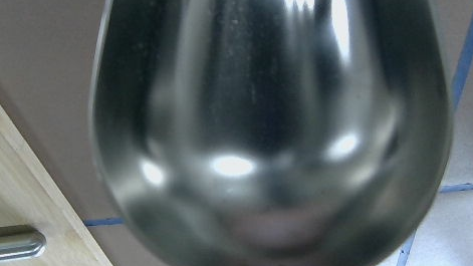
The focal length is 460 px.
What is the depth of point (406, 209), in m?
0.091
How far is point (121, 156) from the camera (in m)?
0.095
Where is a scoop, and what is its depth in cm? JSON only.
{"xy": [270, 104], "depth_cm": 8.6}
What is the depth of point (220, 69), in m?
0.088
